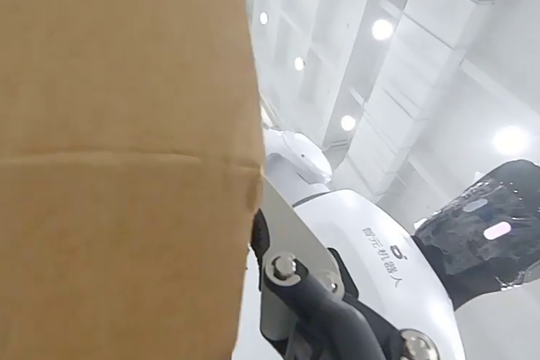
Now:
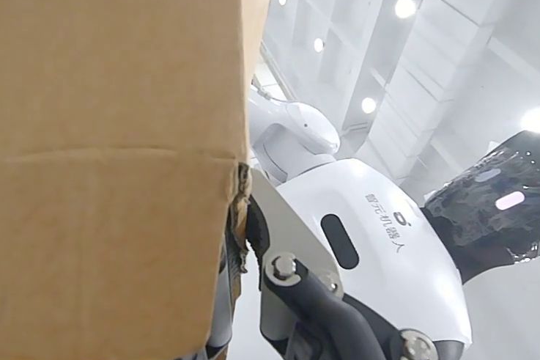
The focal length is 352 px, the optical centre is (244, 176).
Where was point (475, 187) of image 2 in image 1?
[463, 217]
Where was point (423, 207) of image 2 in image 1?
[414, 235]
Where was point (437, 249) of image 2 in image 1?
[431, 280]
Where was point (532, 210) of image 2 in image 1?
[518, 240]
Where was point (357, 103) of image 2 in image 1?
[336, 120]
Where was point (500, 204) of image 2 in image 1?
[487, 234]
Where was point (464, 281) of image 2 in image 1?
[456, 309]
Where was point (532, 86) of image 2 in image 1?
[503, 106]
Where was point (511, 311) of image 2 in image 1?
[490, 325]
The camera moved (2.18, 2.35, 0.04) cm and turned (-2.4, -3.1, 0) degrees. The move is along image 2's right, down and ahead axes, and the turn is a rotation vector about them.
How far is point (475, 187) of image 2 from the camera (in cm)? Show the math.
Same point in image 1: (463, 217)
Lens distortion: small
Corrected for the turn = (463, 217) rotated by (2.4, 3.1, 0) degrees = (489, 203)
Parallax in y = 203 − 187 = 16 px
Pixels from centre = 203 − 176 = 27 px
Depth = (focal length × move down − pixels from centre × move ahead) ÷ parallax = (352 × 2.35 − 27 × 0.04) ÷ 16 = (827.2 − 1.08) ÷ 16 = 826.12 ÷ 16 = 51.6 cm
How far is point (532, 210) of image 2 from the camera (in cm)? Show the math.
Same point in image 1: (518, 240)
Lens distortion: too large to triangulate
Estimated depth ≈ 46.1 cm
